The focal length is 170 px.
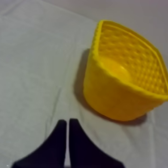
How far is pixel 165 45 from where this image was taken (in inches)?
25.31

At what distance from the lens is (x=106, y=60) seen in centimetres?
45.9

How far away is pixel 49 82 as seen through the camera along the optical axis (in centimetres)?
35.0

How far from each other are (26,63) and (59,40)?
0.444ft

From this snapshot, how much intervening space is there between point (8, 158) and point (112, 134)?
0.634ft

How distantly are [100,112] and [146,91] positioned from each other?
0.10 meters

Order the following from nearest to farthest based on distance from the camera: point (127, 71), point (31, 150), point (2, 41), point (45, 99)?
point (31, 150) < point (45, 99) < point (2, 41) < point (127, 71)

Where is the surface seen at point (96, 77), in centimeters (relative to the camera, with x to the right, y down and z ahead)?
(2.0, -1.1, 29.0)

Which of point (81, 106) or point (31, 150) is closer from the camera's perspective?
point (31, 150)

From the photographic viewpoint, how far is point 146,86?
39.9cm

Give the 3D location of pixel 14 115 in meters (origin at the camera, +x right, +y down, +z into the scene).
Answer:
(-0.117, 0.053, 0.273)

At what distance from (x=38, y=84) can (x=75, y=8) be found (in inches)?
15.32

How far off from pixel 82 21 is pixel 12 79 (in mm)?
365

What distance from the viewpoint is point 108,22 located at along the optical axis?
0.39m

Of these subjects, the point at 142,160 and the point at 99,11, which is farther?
the point at 99,11

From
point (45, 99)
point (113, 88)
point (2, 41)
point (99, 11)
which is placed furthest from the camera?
point (99, 11)

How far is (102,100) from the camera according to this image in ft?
1.01

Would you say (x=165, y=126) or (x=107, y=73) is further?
(x=165, y=126)

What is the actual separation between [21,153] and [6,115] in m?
0.07

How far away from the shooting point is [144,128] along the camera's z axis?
362 mm

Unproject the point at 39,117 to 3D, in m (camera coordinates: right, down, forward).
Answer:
(-0.076, 0.058, 0.290)

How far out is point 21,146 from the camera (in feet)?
0.80

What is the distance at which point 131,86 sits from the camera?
26.5 cm
